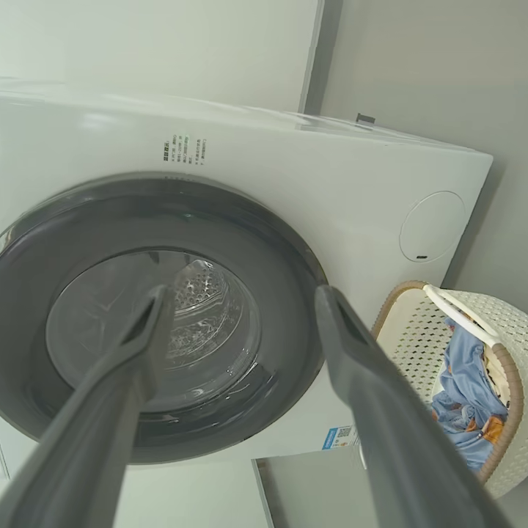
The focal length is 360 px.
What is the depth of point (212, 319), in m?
0.566
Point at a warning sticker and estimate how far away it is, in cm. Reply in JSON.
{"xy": [185, 149], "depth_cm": 40.0}
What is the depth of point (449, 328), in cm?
55.3
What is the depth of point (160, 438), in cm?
59.6
